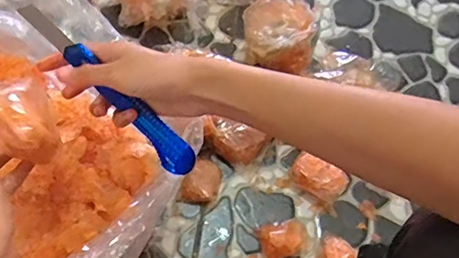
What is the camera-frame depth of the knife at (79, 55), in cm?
40.5
